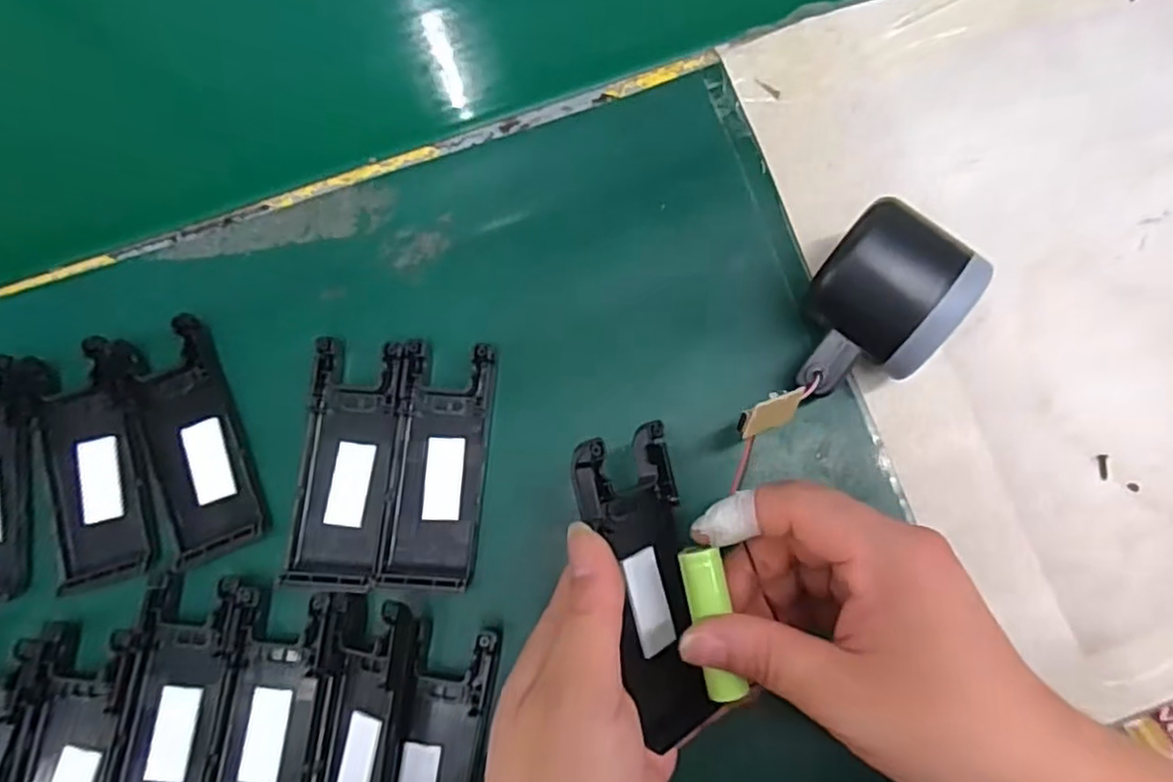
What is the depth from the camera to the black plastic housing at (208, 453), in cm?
29.8
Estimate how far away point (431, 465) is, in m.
0.291
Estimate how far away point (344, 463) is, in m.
0.291
